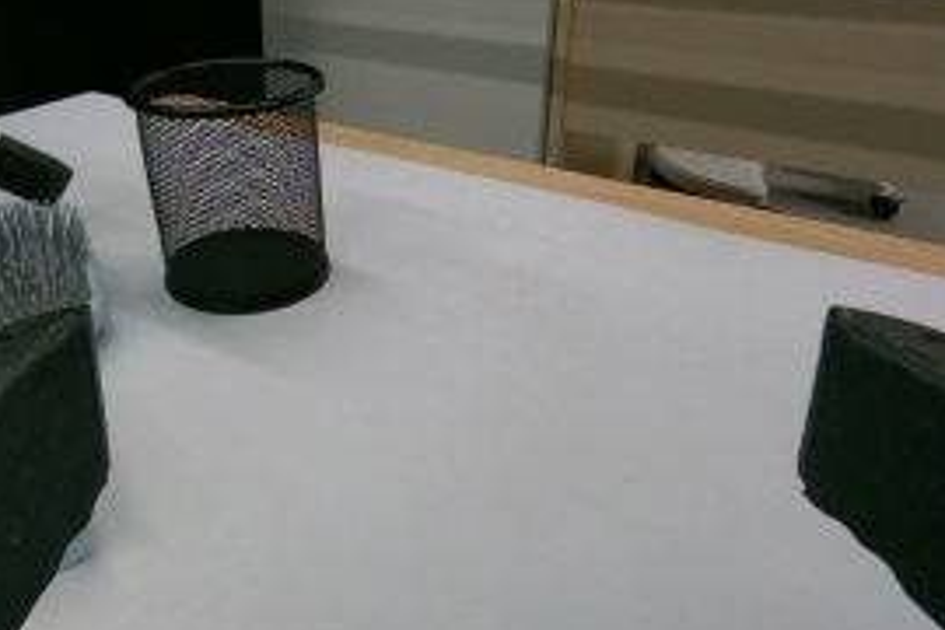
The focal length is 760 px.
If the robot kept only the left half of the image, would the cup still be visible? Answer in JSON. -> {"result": "yes"}
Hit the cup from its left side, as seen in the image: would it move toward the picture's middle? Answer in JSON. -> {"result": "yes"}
